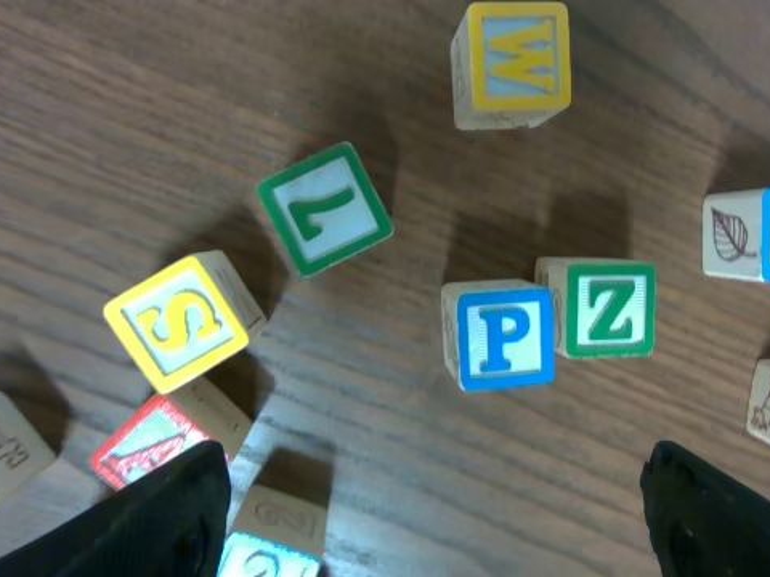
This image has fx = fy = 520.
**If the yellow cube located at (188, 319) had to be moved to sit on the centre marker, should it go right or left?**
Right.

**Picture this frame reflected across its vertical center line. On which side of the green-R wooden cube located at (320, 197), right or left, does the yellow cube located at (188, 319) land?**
Right.

